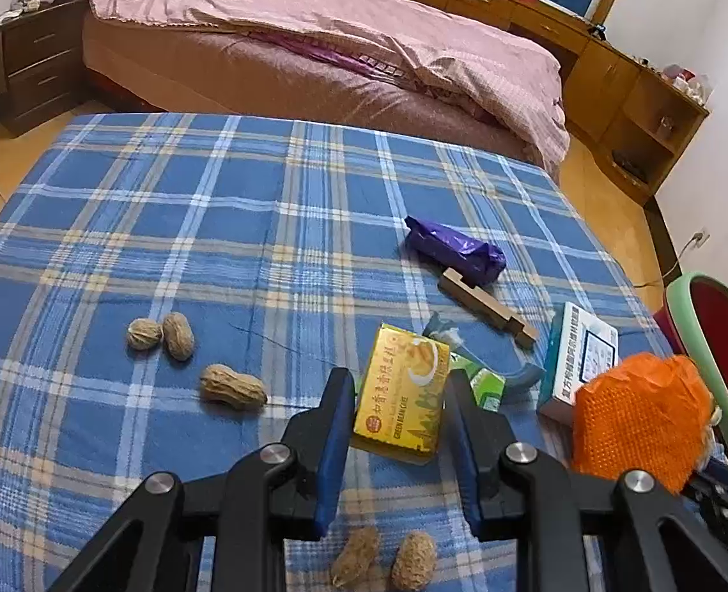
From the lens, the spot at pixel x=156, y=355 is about 181 mm away.
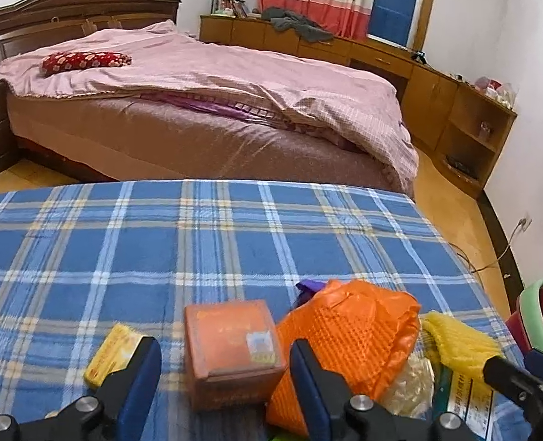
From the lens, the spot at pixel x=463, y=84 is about 2074 mm away.
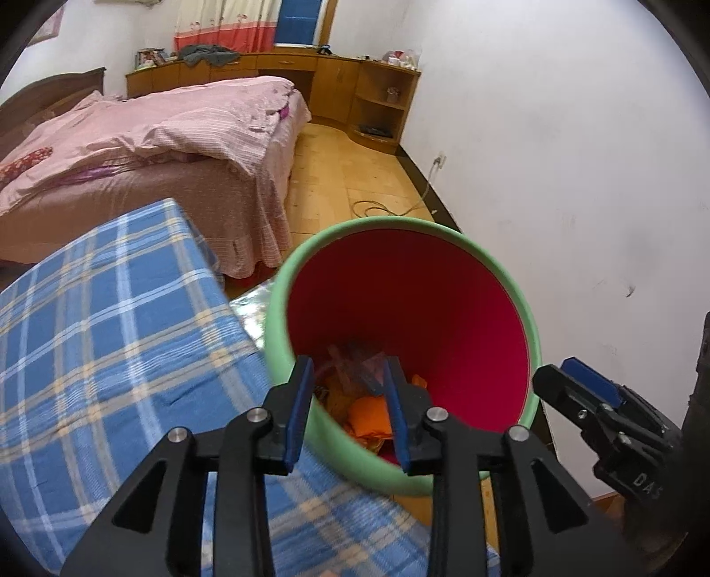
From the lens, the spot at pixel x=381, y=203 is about 1500 mm away.
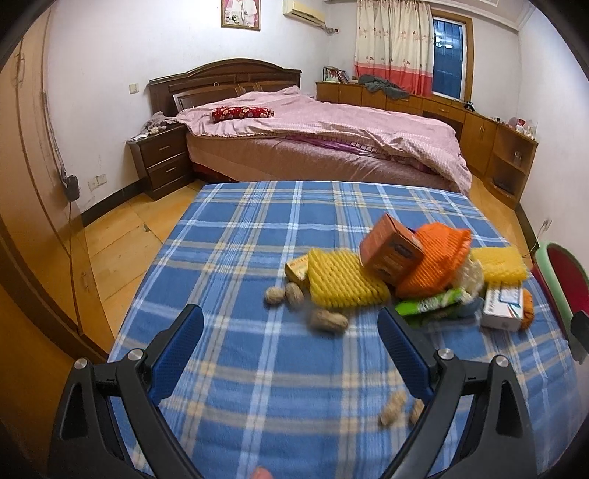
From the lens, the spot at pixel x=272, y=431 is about 118 mm away.
